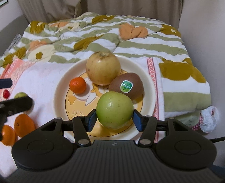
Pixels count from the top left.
I want the depth gap: how far behind the green apple @ (115,109) is the yellow apple @ (103,68)? In cm, please. Return JSON. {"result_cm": 6.7}
Between the surface at (115,69) and the yellow apple @ (103,68), what's the distance? In cm, please. Return JSON. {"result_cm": 2.4}
i need the depth for the green sticker @ (126,86)
In cm, please. Return JSON. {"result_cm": 17.3}
Tell me by how much the cream plate @ (62,90) is farther from the camera than the surface at (53,124). In cm, please. Return JSON. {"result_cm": 12.9}
What is the distance between the camera and the small mandarin @ (77,85)? In cm, please. Return JSON. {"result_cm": 19.7}
At what distance from the camera does the surface at (173,79) appear? In cm, please. Return JSON. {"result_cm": 35.0}
Between the small mandarin @ (77,85) and the cream plate @ (62,90), how far is it? In cm, please. Return JSON. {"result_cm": 4.3}
